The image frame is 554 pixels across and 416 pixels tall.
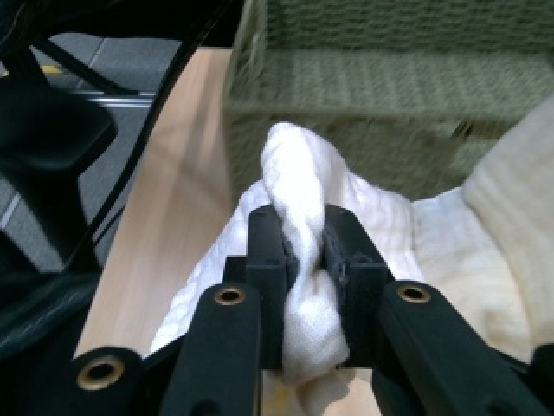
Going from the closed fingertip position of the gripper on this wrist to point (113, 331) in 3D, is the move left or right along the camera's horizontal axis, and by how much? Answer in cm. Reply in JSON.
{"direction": "left", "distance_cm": 11.9}

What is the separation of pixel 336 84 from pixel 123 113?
115.4 cm

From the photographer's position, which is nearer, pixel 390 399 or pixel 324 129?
pixel 390 399

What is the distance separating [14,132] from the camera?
31.8 cm

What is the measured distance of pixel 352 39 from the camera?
443 mm

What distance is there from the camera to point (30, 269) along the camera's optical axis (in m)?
0.414

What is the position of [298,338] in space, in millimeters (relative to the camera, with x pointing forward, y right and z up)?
(78, 4, -27)

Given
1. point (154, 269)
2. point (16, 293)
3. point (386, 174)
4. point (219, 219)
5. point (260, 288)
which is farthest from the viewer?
point (16, 293)

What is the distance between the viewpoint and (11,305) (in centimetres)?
32.4

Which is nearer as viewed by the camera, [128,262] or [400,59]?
[128,262]

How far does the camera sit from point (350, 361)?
0.079m

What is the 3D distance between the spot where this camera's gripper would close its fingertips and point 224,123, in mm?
147

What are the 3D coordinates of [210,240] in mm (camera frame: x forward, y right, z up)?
(302, -54, -26)

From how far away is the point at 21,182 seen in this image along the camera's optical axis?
0.345 metres

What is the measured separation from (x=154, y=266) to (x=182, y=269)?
0.072ft

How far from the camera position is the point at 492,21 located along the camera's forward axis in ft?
1.376

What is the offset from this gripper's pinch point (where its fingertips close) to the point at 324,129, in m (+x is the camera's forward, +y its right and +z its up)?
(0.122, 0.024, 0.055)

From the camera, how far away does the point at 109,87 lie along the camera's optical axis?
4.498 ft

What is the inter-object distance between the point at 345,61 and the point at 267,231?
40.3 cm

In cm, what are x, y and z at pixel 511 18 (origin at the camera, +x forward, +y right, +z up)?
(41.6, 25.7, 20.8)

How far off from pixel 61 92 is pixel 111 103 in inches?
45.06

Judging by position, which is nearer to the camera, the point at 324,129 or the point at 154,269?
the point at 324,129

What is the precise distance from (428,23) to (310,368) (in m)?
0.453

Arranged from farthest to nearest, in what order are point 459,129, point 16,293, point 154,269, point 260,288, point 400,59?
point 400,59
point 16,293
point 154,269
point 459,129
point 260,288

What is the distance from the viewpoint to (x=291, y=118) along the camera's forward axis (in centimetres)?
23.2

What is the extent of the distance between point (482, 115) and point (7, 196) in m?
1.333

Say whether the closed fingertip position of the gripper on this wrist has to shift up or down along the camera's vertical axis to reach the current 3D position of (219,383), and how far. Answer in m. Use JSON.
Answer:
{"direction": "down", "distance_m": 0.017}
